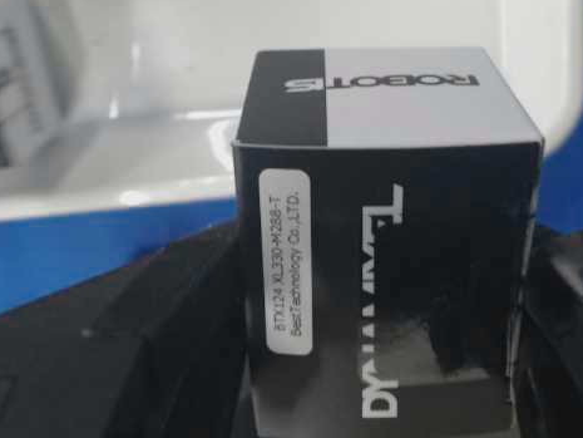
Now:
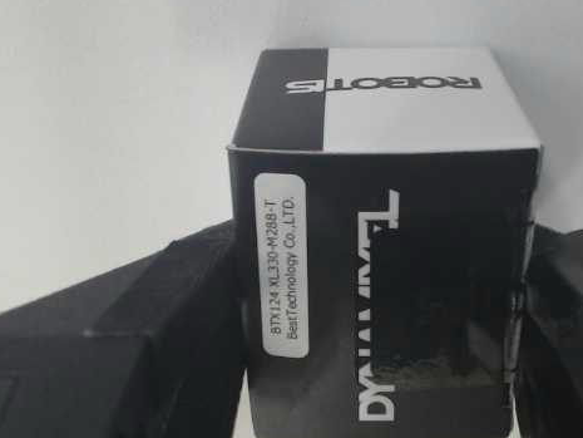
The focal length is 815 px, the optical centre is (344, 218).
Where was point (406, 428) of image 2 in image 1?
moved
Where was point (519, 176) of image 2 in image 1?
on the gripper
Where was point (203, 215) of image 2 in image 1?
out of view
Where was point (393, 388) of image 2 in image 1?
moved
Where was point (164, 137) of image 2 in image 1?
out of view
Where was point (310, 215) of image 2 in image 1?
moved
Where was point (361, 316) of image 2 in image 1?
moved
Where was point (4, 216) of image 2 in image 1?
out of view
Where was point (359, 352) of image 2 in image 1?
moved
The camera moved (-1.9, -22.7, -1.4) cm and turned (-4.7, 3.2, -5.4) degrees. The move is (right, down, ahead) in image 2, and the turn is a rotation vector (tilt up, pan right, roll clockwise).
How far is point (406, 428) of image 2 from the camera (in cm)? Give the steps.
Same point in image 1: it moved, so can't triangulate
Depth by eye ≈ 14.4 cm
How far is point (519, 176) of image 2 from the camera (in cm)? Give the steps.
Same point in image 1: it moves with the camera, so can't triangulate
Depth by eye ≈ 12.0 cm
